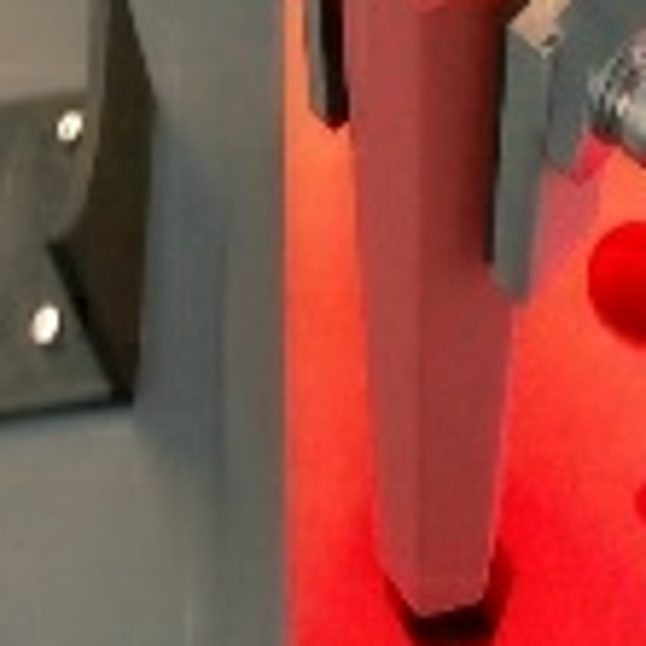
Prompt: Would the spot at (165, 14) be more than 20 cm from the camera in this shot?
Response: yes

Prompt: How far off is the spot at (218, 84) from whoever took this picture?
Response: Maybe 39.9 cm.

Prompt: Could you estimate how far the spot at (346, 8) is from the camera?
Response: Maybe 13.2 cm.

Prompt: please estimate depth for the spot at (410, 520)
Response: 20.1 cm.

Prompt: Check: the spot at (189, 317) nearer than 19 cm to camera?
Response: no

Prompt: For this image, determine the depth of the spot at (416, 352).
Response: It's about 16.0 cm away.

